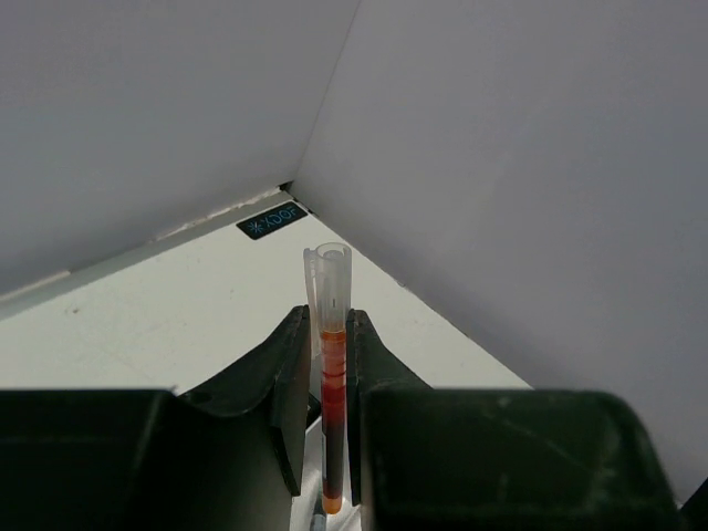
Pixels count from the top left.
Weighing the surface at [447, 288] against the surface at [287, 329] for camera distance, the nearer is the surface at [287, 329].
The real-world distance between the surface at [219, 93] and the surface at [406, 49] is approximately 8.8 in.
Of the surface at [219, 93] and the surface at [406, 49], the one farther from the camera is the surface at [406, 49].
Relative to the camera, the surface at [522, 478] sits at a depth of 1.2 in.
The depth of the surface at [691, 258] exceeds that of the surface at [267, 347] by 12.6 in.
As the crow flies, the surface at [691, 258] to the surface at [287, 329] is 18.6 in.
